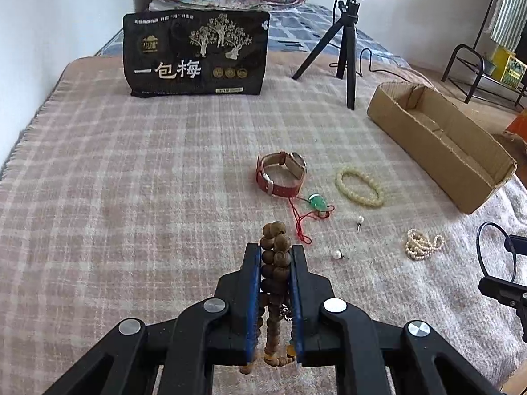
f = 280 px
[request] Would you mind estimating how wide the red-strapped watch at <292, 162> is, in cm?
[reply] 6.0 cm
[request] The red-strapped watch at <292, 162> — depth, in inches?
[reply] 12.8 in
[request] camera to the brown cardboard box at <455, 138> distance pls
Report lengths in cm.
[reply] 45.0 cm
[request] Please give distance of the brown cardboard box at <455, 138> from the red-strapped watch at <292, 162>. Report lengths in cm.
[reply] 36.6 cm
